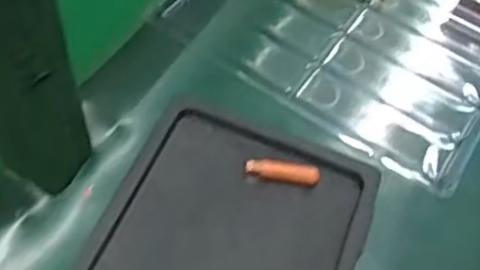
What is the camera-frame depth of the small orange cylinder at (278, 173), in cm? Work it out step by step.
Edge pixels: (244, 167), (320, 177)
Real size parallel to the image plane ~ 5.2 cm
Size in the image = sqrt((320 - 244)**2 + (177 - 167)**2) = 77 px
Focal length ~ 620 px
Depth = focal length * real size / size in the image = 620 * 5.2 / 77 = 41.9 cm
